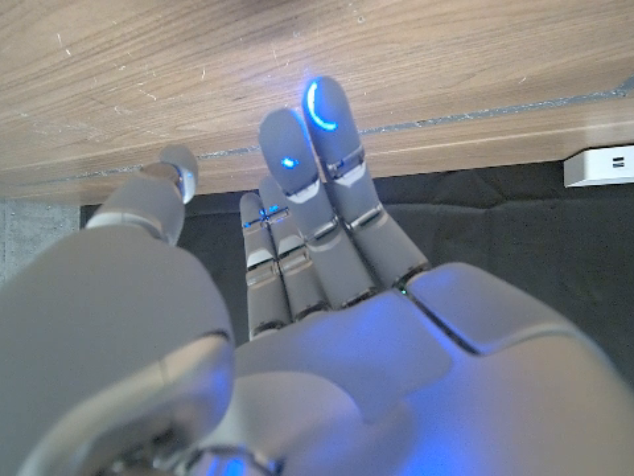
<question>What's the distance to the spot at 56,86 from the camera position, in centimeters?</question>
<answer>25.9</answer>
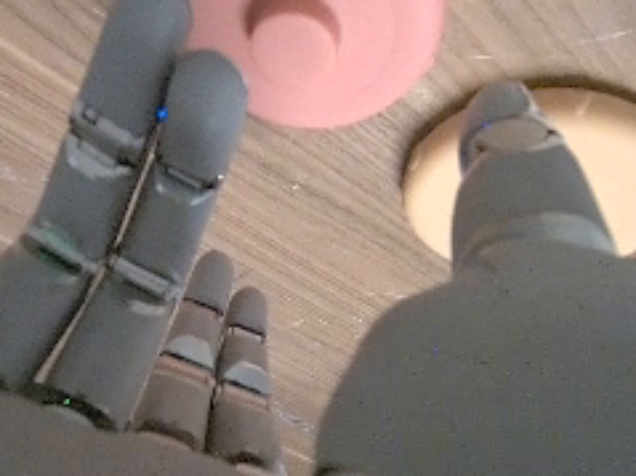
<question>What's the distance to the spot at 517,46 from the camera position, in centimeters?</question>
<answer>20.4</answer>
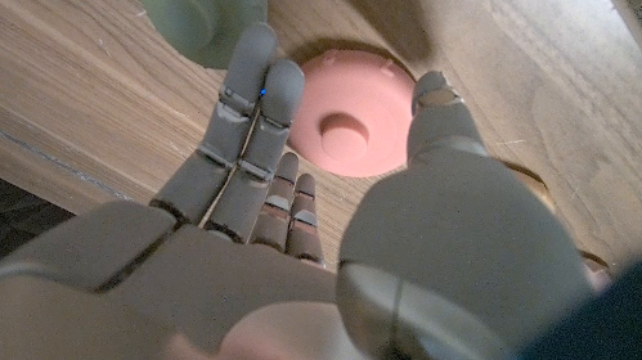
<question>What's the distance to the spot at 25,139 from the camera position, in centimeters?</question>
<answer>32.4</answer>
